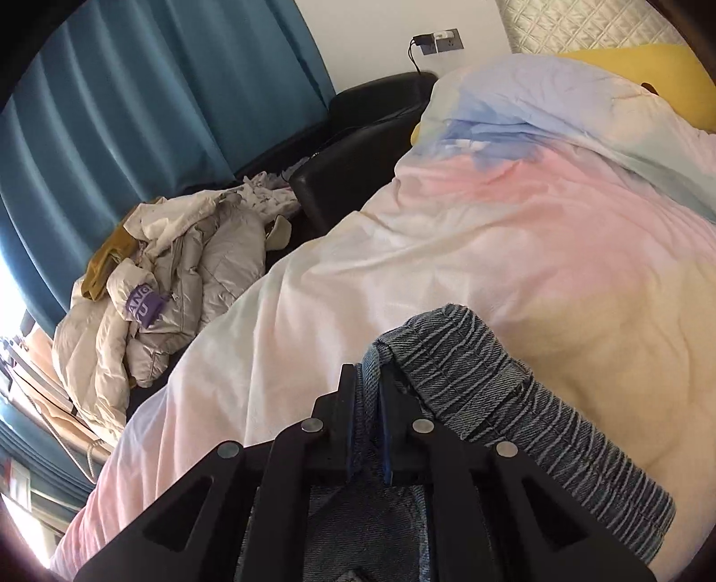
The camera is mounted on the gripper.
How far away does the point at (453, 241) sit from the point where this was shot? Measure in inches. The camera is separated from the point at (453, 241) by 7.9 in.
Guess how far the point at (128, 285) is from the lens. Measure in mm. The camera is separated from the point at (128, 285) by 447 mm.
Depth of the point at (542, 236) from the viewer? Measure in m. Looking through the camera, the point at (542, 236) is about 0.171 m away.
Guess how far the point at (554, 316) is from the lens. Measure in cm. From where the picture was taken, the point at (554, 316) is about 13.4 cm away.
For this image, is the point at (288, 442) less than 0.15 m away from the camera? Yep.
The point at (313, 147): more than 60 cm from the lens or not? Yep.
